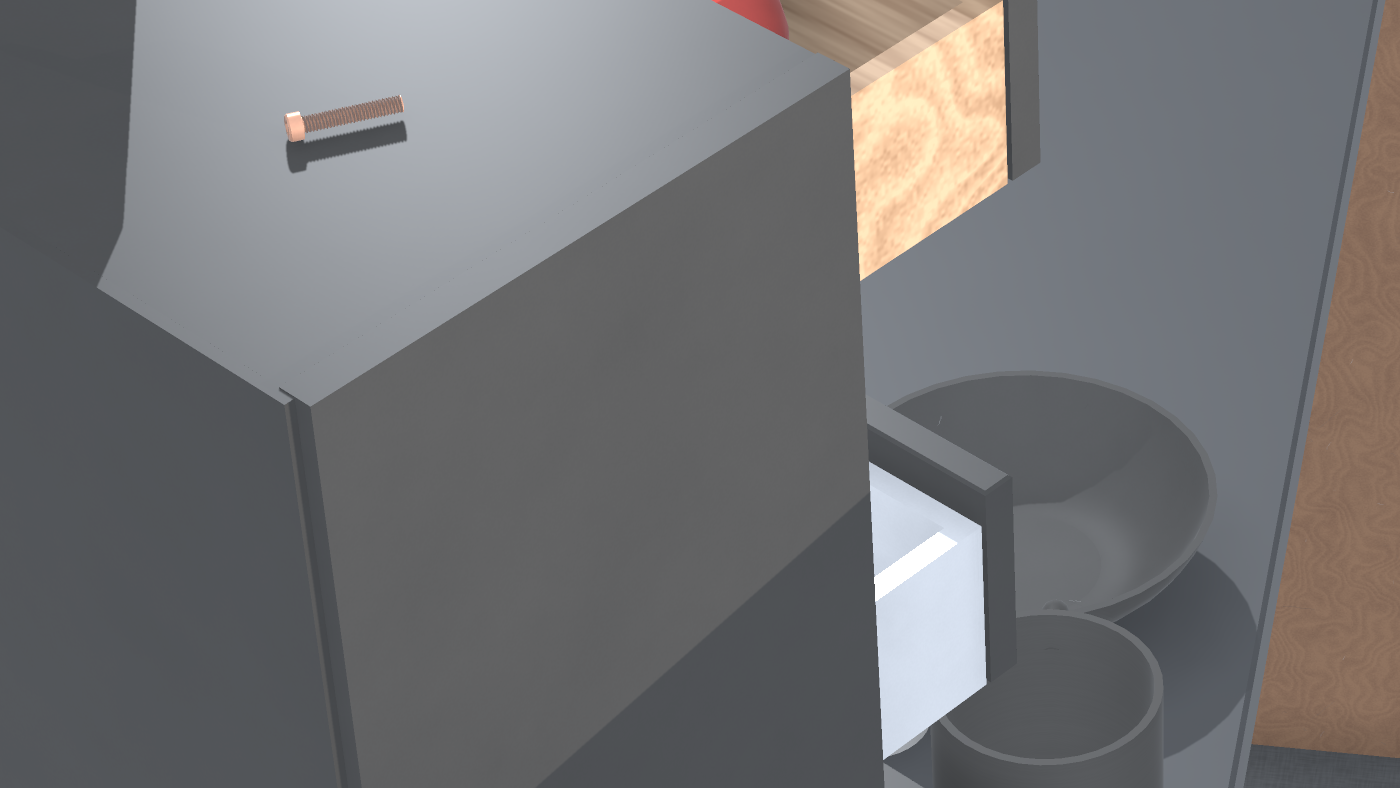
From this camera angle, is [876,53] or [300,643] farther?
[876,53]

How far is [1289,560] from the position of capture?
2.700 meters

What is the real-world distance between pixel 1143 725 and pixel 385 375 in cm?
50.0

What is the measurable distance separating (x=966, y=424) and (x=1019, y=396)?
0.023 m

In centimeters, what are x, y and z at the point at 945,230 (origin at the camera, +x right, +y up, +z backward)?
(10.1, 6.8, -210.3)

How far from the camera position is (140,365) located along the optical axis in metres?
1.314

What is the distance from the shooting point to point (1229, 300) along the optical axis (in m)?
2.054

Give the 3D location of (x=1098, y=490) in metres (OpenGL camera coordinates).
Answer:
(0.153, -0.037, -1.950)

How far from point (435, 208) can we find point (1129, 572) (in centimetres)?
64.2

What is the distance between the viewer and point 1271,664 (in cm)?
274.8

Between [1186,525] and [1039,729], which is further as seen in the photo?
[1186,525]

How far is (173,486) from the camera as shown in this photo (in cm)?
133.4

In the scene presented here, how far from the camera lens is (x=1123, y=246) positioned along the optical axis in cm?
208.7

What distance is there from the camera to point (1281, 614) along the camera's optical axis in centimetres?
272.5

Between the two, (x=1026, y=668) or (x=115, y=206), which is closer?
(x=115, y=206)

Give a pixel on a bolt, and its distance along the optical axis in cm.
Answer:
(339,116), 135.6 cm

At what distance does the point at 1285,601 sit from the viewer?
8.918 ft

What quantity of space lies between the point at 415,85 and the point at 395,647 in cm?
15.6
